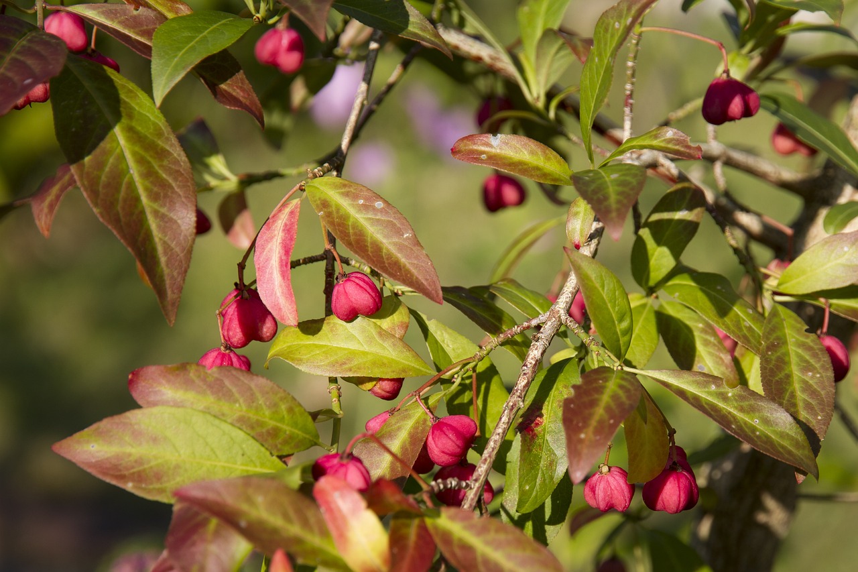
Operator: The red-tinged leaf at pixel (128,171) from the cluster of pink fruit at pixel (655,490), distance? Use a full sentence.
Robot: From the red-tinged leaf at pixel (128,171) to the cluster of pink fruit at pixel (655,490) it is 14.9 centimeters.
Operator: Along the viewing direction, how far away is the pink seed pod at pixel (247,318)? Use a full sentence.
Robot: The distance between the camera and the pink seed pod at pixel (247,318) comes out to 29.3 centimeters.
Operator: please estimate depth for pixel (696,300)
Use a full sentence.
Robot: Pixel (696,300) lies at roughly 30.3 centimeters from the camera.
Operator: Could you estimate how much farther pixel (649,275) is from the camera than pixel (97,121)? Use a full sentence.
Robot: How much farther pixel (649,275) is than pixel (97,121) from the camera: 5.7 centimeters.
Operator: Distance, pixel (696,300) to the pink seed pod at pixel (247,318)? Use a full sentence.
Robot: In the real scene, pixel (696,300) and the pink seed pod at pixel (247,318) are separated by 11.9 centimeters, point to point.
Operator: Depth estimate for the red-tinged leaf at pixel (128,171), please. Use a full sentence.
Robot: From the look of it, the red-tinged leaf at pixel (128,171) is 25.5 centimeters from the camera.
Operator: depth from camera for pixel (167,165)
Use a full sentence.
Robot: The distance between the lens and pixel (167,165) is 26.0 centimeters.
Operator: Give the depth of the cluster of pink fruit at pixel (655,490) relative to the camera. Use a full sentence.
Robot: The cluster of pink fruit at pixel (655,490) sits 28.3 centimeters from the camera.
